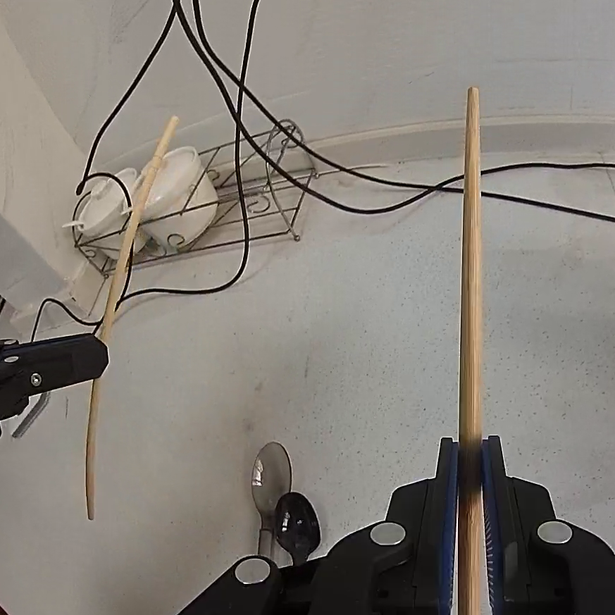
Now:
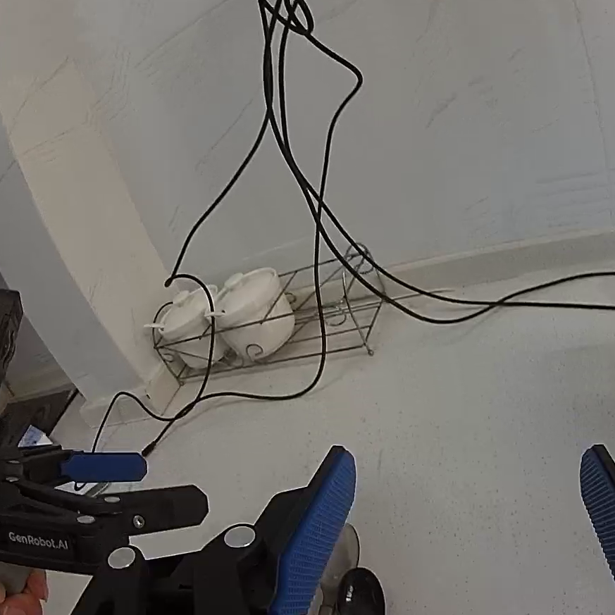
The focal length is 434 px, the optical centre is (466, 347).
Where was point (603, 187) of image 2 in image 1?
[567, 76]
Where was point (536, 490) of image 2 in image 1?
hidden
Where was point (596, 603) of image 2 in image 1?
hidden
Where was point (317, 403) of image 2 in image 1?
[241, 297]
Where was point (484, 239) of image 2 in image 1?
[426, 116]
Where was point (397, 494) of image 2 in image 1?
[325, 408]
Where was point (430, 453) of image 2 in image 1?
[357, 362]
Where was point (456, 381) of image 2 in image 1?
[386, 278]
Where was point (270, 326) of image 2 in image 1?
[189, 216]
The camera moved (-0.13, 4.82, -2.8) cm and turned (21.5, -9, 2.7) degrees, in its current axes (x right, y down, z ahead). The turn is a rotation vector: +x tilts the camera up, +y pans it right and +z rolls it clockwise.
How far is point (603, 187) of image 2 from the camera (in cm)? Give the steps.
In image 1: (567, 76)
Lens distortion: too large to triangulate
Estimated depth ≈ 40.7 cm
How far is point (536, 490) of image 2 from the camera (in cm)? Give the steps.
In image 1: hidden, so can't triangulate
Estimated depth ≈ 27.4 cm
